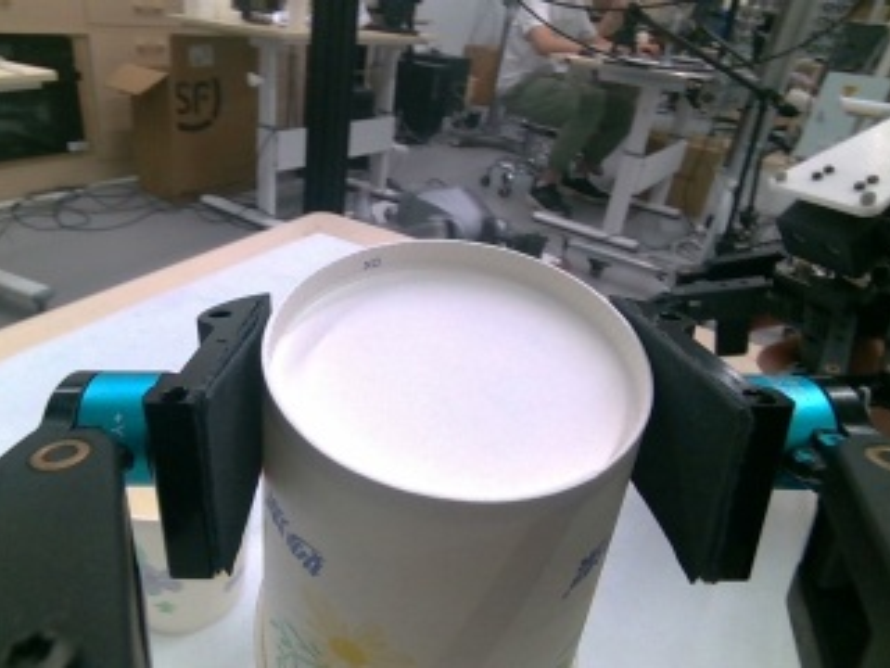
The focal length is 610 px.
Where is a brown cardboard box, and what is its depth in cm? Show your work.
Location: (193, 104)
Endpoints: (182, 37), (182, 196)
Size in the image = 196 - 37 = 159 px
Real size ≈ 60.8 cm
Depth = focal length · real size / size in the image = 610 · 60.8 / 159 = 233.3 cm
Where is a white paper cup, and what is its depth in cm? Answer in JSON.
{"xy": [421, 563], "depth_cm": 7.8}
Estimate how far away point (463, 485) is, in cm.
7.7
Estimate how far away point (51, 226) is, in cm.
221.5
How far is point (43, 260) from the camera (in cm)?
197.5
